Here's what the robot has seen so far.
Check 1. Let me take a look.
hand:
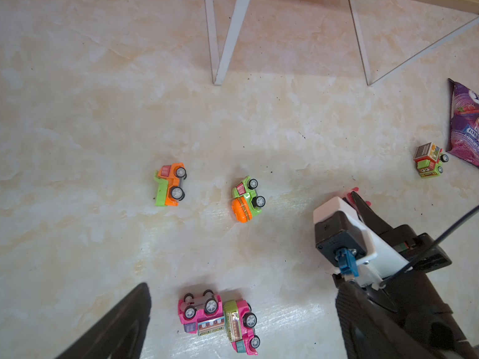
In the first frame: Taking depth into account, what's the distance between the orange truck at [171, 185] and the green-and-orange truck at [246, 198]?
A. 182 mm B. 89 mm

B

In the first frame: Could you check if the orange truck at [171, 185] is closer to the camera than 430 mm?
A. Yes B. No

A

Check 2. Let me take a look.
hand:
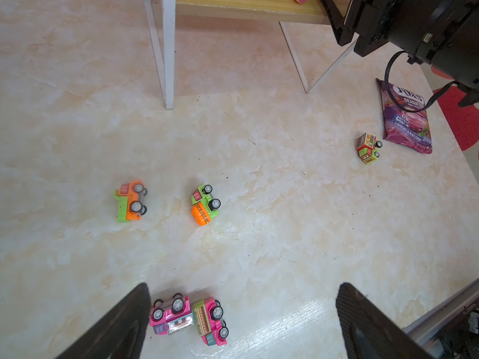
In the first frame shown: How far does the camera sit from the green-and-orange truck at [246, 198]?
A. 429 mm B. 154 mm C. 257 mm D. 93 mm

C

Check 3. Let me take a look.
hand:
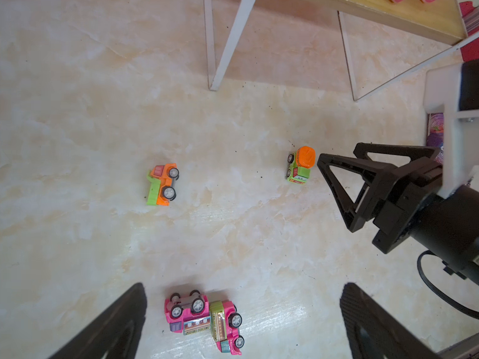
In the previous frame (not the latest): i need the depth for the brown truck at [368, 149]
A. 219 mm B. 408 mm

B

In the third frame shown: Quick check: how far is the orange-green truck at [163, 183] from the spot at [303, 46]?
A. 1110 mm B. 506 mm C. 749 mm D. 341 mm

D

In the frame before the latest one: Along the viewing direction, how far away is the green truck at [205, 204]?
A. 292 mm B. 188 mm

A

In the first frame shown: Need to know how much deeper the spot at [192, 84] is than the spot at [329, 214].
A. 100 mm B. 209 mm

A

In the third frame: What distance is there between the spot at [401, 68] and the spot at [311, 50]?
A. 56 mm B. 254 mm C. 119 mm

B

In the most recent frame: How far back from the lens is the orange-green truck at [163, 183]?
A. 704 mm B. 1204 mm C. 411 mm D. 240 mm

D

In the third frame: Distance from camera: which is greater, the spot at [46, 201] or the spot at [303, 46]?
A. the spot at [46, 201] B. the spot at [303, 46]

B

